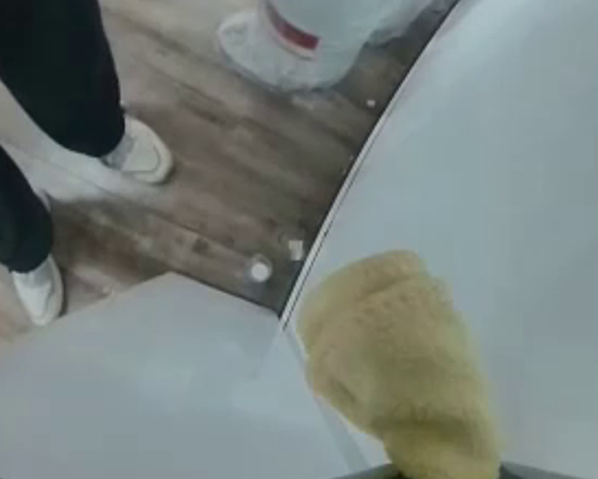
Input: I need the actual distance from the yellow cloth located at (408, 386) to pixel (246, 99), not the on-screen one.
(a) 934 cm
(b) 429 cm
(c) 197 cm
(d) 91 cm
Output: (d)
Input: What's the z-distance of the yellow cloth located at (408, 386) from the camera?
(a) 9 cm
(b) 15 cm
Output: (a)
Input: is pixel (588, 458) behind pixel (428, 12) depth-wise
(a) Yes
(b) No
Output: (b)
